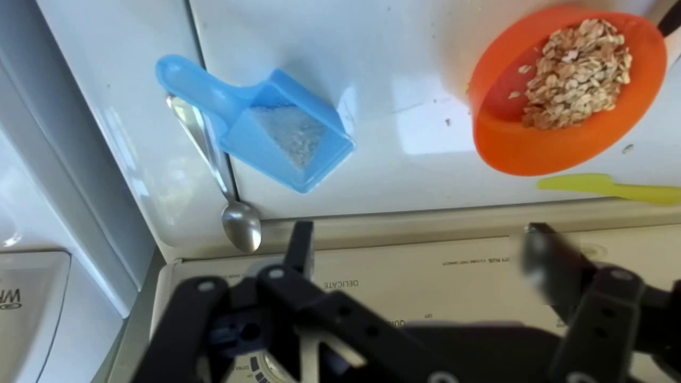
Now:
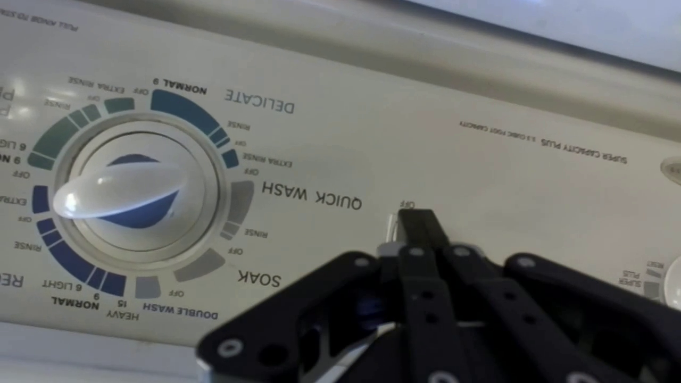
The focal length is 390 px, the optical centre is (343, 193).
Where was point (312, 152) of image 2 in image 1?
[373, 302]
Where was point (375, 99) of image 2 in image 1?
[396, 265]
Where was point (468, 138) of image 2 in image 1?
[449, 270]
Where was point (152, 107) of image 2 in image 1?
hidden
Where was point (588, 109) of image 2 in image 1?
[512, 229]
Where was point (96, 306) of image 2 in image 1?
out of view
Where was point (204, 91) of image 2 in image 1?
hidden
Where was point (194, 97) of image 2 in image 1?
hidden
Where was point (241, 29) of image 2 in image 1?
[318, 244]
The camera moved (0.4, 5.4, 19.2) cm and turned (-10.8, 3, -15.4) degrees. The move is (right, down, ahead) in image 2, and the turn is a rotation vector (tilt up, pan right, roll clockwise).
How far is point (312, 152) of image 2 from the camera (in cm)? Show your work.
Same point in image 1: (373, 302)
Lens distortion: small
Without the rotation = (373, 302) rotated by (10.8, -3, 15.4) degrees = (333, 228)
Parallax in y = 228 - 152 = 76 px
Pixels from centre = 228 - 193 = 35 px
Depth = (focal length * move down - pixels from centre * move ahead) / parallax = (390 * 5.4 - 35 * 19.2) / 76 = (2106 - 672) / 76 = 1434 / 76 = 18.9 cm
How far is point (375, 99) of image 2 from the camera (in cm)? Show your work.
Same point in image 1: (396, 265)
Lens distortion: small
Without the rotation = (396, 265) rotated by (10.8, -3, 15.4) degrees = (364, 200)
Parallax in y = 200 - 99 = 101 px
Pixels from centre = 200 - 193 = 7 px
Depth = (focal length * move down - pixels from centre * move ahead) / parallax = (390 * 5.4 - 7 * 19.2) / 101 = (2106 - 134.4) / 101 = 1971.6 / 101 = 19.5 cm
